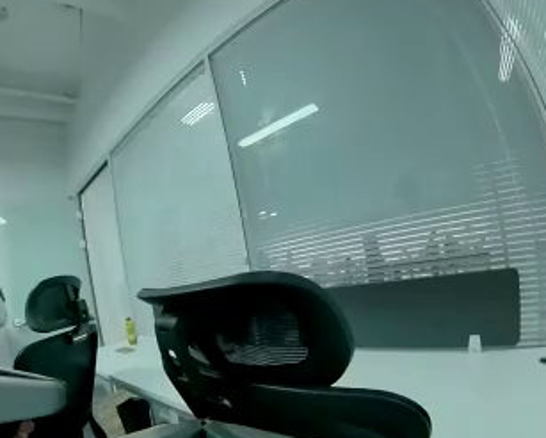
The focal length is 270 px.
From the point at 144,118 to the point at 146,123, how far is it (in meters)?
0.042

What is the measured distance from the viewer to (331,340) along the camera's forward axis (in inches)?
11.15

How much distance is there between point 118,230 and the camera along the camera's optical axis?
2.023 meters

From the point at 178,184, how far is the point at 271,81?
0.790m

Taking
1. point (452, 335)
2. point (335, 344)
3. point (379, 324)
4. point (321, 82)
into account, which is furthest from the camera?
point (321, 82)

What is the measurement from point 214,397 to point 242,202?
1.111m

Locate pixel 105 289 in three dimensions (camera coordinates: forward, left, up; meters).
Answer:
(2.242, 1.635, -0.642)

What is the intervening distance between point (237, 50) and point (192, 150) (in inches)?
23.76

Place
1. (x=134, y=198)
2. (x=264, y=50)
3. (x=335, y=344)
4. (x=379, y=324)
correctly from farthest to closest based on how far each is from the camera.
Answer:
1. (x=134, y=198)
2. (x=264, y=50)
3. (x=379, y=324)
4. (x=335, y=344)

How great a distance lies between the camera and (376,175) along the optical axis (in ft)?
3.374

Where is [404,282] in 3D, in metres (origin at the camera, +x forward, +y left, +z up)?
(0.928, -0.470, -0.201)

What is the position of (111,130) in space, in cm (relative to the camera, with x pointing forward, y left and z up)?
(213.8, 137.3, 85.5)

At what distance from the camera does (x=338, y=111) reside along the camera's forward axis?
1.121 m

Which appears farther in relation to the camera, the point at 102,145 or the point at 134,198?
the point at 102,145

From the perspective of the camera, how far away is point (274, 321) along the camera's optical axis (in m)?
0.289

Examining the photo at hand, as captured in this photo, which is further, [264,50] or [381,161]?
[264,50]

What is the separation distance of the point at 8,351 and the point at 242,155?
2.860 m

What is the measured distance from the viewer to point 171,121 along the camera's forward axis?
1.690m

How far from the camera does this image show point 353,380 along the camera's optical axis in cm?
71.7

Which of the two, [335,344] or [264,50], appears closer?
[335,344]

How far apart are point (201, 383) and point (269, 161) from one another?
1.104 m

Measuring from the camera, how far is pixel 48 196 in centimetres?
245.5

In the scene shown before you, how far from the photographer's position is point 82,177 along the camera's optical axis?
2442 millimetres
